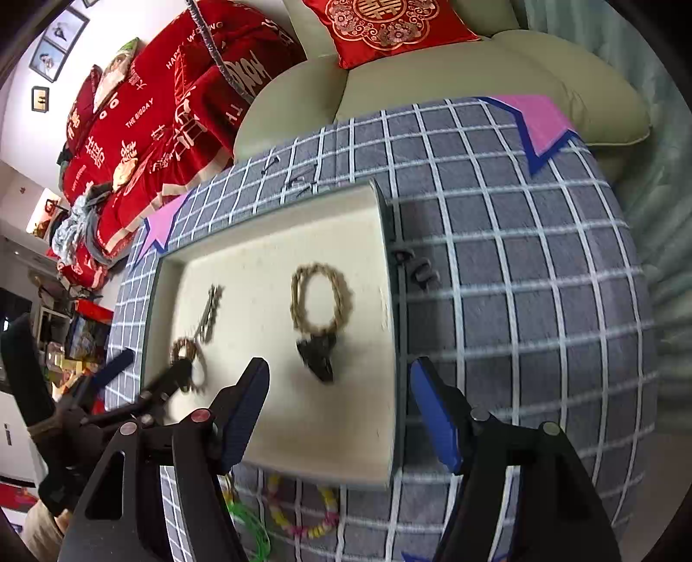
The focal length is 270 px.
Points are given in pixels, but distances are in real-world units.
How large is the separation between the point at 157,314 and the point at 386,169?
31.1 cm

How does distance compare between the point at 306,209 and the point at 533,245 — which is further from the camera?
the point at 306,209

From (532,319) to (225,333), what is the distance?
0.259 metres

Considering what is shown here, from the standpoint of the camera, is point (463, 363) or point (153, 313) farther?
point (153, 313)

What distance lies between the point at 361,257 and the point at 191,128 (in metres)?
0.750

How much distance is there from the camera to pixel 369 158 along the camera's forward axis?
9.39 inches

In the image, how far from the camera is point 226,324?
243 mm

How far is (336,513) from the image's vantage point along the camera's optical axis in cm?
15.0

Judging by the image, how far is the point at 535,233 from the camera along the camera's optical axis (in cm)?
15.8

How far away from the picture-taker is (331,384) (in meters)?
0.185

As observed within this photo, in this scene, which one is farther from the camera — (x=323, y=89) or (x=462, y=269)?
(x=323, y=89)

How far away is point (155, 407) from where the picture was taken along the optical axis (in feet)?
0.405

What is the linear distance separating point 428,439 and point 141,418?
176 millimetres

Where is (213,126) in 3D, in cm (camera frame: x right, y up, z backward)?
(-35.8, 48.1, -58.4)

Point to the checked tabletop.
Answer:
(519,267)

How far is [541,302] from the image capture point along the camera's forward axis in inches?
5.72

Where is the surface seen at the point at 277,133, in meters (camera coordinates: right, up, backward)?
(-0.124, 0.322, -0.450)

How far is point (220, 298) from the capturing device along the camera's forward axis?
0.844 feet
